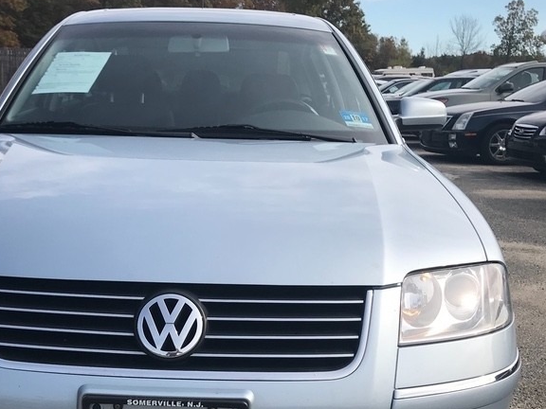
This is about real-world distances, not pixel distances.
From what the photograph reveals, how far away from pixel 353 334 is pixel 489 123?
11.4 metres

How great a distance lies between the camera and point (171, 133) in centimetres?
293

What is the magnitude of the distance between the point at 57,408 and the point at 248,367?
44 cm

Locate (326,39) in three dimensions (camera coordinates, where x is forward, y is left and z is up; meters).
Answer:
(3.64, -0.23, 0.72)

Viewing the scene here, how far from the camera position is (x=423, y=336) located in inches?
77.3

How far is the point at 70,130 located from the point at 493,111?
35.4 feet

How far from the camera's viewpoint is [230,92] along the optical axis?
3.21 meters

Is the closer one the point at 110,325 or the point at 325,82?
the point at 110,325

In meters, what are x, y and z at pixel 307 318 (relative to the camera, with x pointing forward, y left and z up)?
(1.86, -0.08, -0.26)

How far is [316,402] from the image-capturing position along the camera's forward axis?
70.3 inches

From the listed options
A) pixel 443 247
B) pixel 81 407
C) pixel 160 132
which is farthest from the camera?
pixel 160 132

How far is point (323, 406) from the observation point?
1.79 m

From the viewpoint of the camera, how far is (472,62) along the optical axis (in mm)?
57073

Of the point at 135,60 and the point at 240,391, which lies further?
the point at 135,60

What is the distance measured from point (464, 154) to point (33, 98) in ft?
35.2

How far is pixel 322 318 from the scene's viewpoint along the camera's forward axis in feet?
6.13

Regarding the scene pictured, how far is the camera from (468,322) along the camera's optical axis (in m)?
2.06

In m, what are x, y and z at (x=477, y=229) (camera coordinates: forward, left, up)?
(2.26, -0.55, -0.07)

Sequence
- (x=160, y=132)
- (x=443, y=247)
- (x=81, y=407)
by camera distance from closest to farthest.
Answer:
(x=81, y=407) → (x=443, y=247) → (x=160, y=132)

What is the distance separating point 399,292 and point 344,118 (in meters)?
1.35

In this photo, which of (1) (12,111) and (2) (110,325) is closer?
(2) (110,325)

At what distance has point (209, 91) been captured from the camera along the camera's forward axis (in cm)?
320

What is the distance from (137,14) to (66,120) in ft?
2.97
